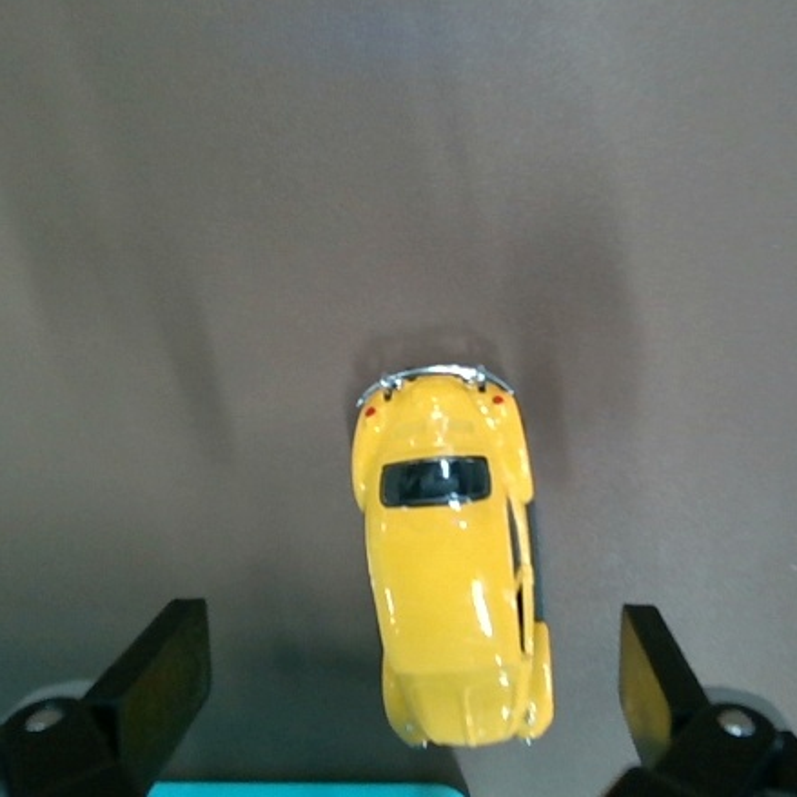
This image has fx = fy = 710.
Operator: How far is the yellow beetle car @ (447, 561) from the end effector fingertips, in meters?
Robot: 0.015 m
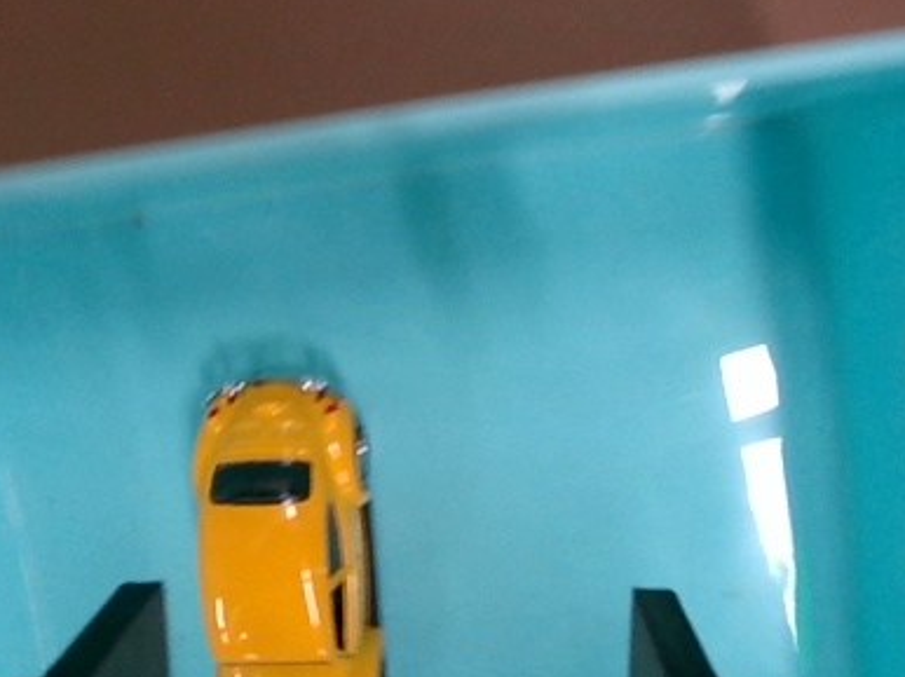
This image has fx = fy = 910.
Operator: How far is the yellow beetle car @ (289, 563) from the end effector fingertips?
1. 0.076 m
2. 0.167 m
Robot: 1. 0.076 m
